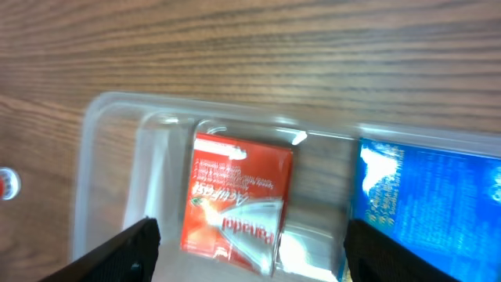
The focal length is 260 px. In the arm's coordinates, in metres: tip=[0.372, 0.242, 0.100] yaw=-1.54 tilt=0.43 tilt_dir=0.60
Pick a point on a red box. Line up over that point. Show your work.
Red box: pixel (240, 168)
Going straight down, the gripper lands at: (275, 185)
Error right in the image ~ -0.024 m
Error up in the image ~ 0.010 m
Image right, in the arm's axes = (cos(yaw), sin(yaw)) = (cos(-1.54), sin(-1.54)) = (0.031, -1.000)
Image up, in the arm's axes = (-sin(yaw), cos(yaw)) = (1.000, 0.031)
Move = error right * image right + error up * image up = -0.024 * (0.031, -1.000) + 0.010 * (1.000, 0.031) = (0.009, 0.024) m
New position = tip + move = (0.372, 0.242) + (0.009, 0.024) = (0.381, 0.266) m
Distance to move = sqrt(0.009**2 + 0.024**2) = 0.026 m
Lined up before the move (within 0.02 m)? 0.026 >= 0.02, so no
